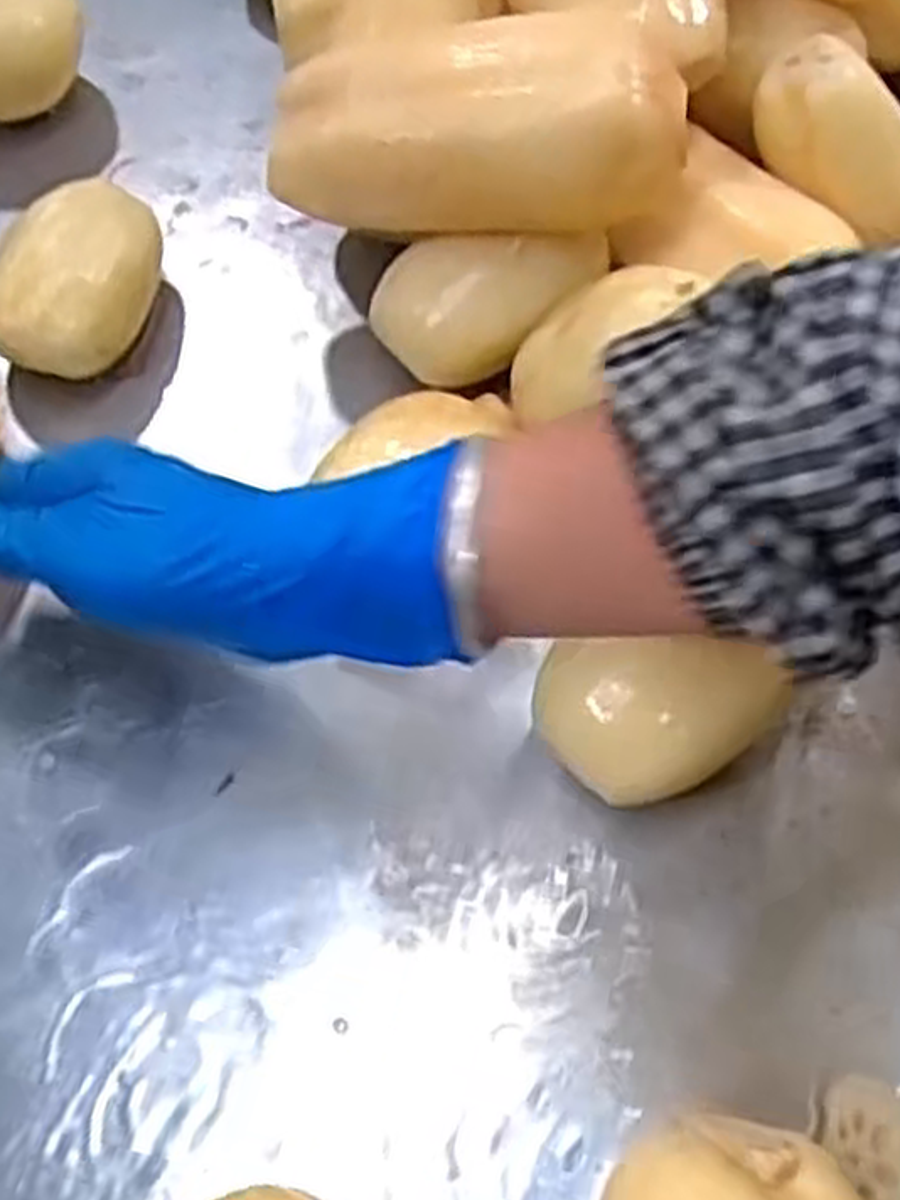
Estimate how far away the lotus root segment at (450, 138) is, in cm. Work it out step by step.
Edges: (271, 130), (688, 122)
Real span: about 15.8 cm
Apparent span = sqrt((688 - 271)^2 + (130 - 122)^2) = 417 px
Focal length: about 1240 px
Depth = focal length * real span / apparent span = 1240 * 15.8 / 417 = 47.0 cm
